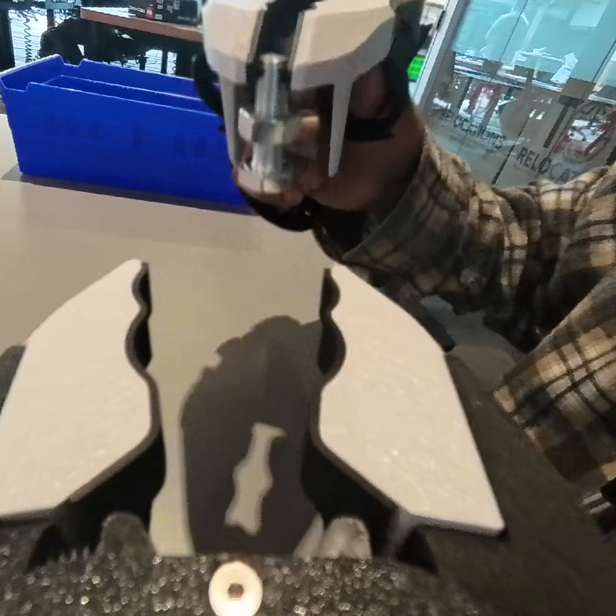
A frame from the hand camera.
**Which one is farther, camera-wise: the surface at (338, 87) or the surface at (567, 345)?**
the surface at (567, 345)

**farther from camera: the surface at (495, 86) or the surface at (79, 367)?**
the surface at (495, 86)

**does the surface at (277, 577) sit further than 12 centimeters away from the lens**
no

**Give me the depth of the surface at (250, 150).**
about 13.0 centimeters

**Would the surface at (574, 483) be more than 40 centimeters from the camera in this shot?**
no

